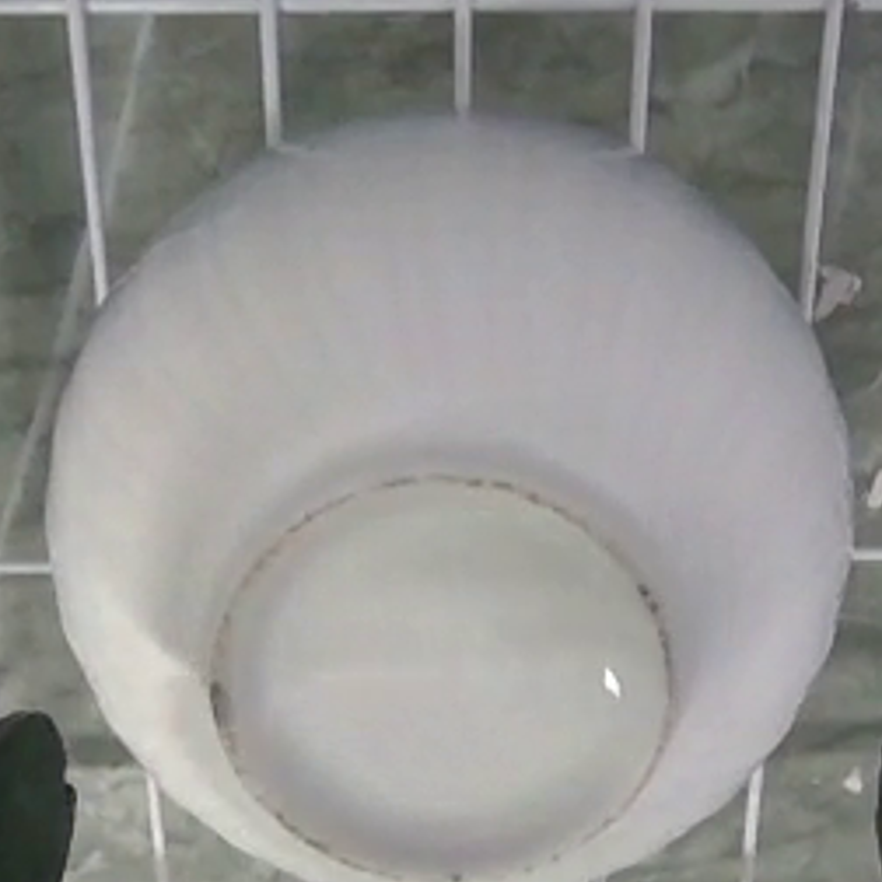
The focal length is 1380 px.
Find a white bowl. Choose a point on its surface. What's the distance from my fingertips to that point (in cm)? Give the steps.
Where the fingertips would meet: at (494, 737), depth ~ 14.9 cm
White bowl: at (446, 502), depth ~ 15.2 cm
Ahead = object depth - fingertip depth = 15.2 - 14.9 = 0.3 cm
Right of the fingertips ~ -0.5 cm
Down from the fingertips ~ -2.6 cm
Straight-line distance = sqrt(ahead**2 + right**2 + down**2) = sqrt(0.3**2 + (-0.5)**2 + (-2.6)**2) = 2.7 cm
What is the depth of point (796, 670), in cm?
18.4
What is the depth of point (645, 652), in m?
0.157
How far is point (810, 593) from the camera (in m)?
0.180
